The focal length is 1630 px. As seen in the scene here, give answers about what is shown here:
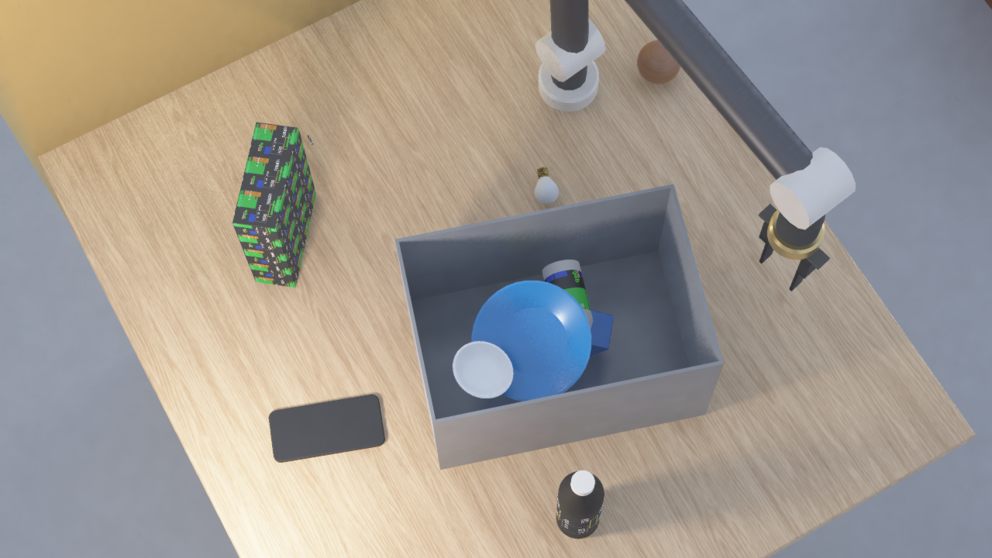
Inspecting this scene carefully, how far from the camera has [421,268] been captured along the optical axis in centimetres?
225.1

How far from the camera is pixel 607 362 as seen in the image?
7.594 feet

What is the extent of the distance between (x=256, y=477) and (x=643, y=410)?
545 mm

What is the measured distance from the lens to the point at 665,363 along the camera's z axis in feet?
7.589

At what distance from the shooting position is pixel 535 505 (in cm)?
224.1

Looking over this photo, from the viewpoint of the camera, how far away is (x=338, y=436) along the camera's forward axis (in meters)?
2.273

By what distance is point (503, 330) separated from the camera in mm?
2179

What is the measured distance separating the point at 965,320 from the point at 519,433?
1.412 meters

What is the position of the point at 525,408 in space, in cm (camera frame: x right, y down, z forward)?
(3.7, 16.5, 207.8)

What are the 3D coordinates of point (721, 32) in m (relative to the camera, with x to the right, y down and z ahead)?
(0.487, -0.532, 3.509)

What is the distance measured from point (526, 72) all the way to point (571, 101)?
0.330 ft

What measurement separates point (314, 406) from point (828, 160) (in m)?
0.802

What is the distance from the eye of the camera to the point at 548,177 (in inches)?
94.54

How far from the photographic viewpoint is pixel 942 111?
3430mm

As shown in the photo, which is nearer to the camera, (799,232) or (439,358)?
(799,232)

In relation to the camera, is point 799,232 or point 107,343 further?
point 107,343
